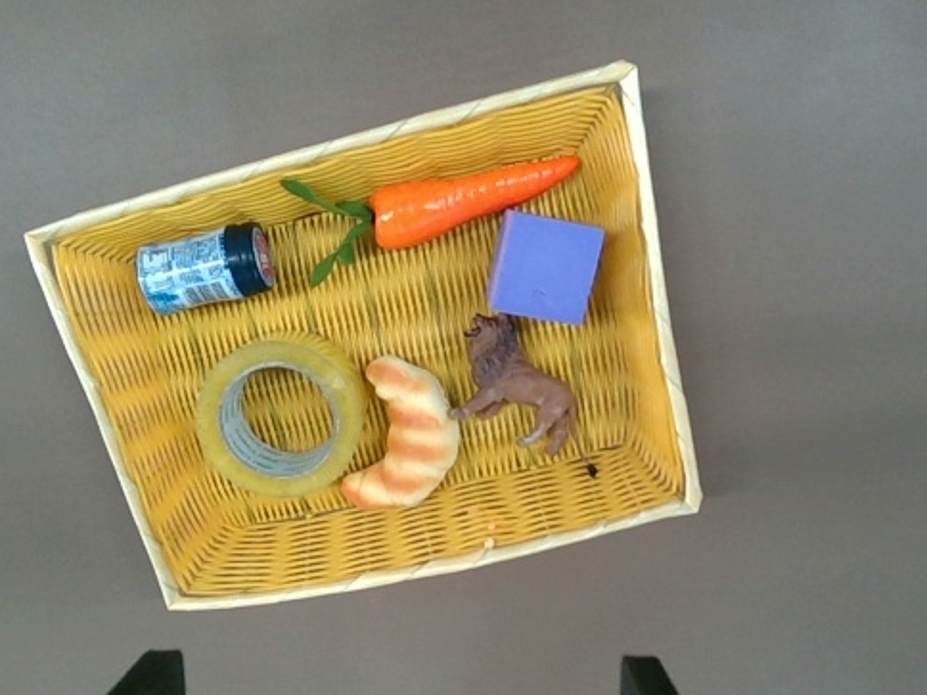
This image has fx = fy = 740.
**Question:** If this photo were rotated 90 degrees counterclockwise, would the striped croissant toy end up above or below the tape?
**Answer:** above

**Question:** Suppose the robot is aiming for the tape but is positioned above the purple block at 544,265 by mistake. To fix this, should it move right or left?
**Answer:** left

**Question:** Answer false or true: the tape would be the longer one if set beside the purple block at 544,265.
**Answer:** true

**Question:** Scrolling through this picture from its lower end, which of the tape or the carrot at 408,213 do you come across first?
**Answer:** the tape

